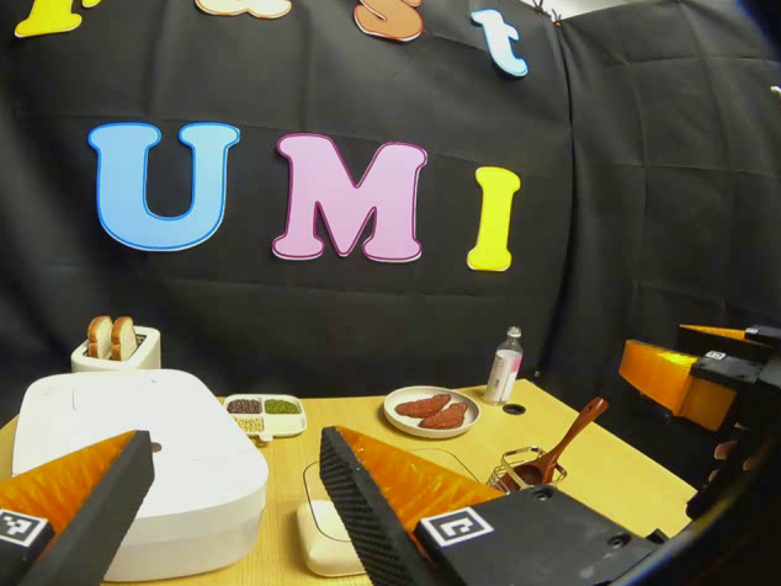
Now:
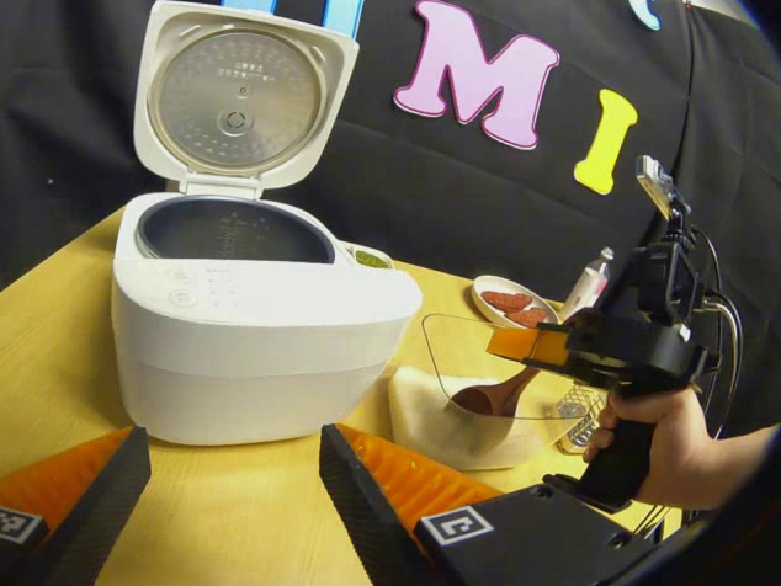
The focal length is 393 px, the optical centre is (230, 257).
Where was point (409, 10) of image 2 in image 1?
[272, 151]
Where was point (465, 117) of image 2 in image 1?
[344, 249]
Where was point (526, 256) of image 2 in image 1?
[438, 356]
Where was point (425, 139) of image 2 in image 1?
[311, 281]
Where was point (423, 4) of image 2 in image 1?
[284, 141]
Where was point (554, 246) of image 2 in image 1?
[465, 336]
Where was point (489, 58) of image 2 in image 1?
[357, 181]
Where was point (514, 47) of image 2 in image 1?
[379, 160]
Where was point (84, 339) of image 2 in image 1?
hidden
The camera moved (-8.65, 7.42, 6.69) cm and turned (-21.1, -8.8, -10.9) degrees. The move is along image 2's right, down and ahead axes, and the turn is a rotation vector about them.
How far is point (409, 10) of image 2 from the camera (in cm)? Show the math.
In image 1: (272, 151)
Lens distortion: too large to triangulate
Estimated depth: about 57.1 cm
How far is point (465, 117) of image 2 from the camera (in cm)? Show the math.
In image 1: (344, 249)
Lens distortion: too large to triangulate
Estimated depth: about 64.4 cm
